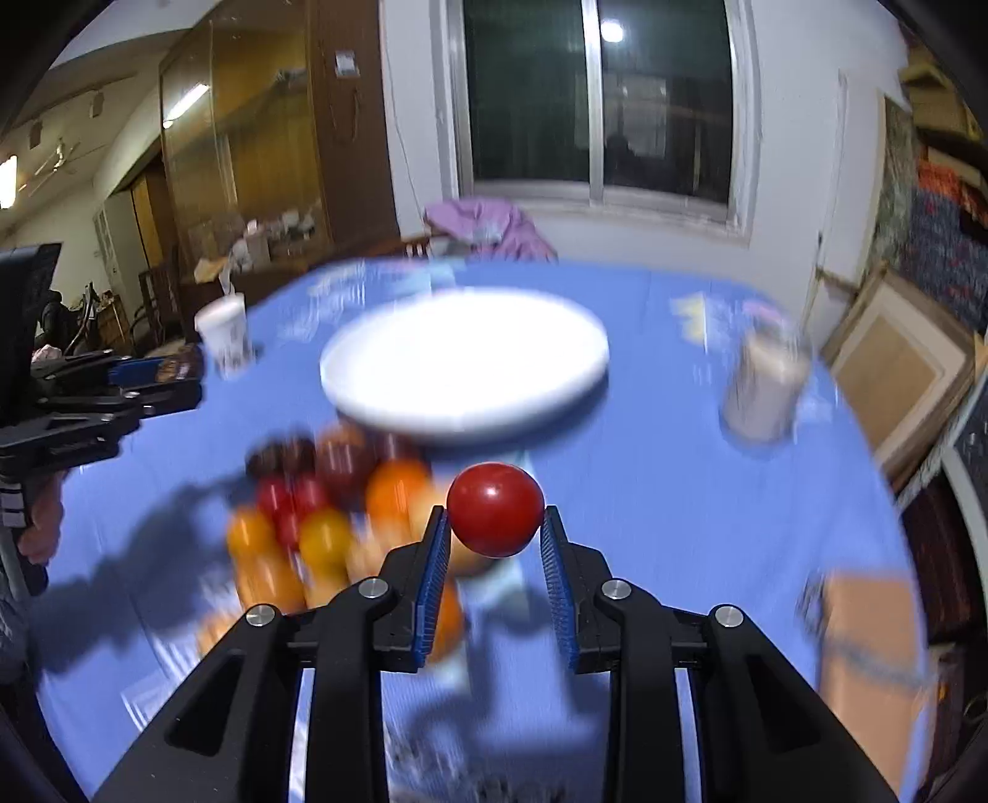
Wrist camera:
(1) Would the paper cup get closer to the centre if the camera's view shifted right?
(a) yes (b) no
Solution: b
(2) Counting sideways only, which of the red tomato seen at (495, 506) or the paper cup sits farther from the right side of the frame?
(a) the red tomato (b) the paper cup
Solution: b
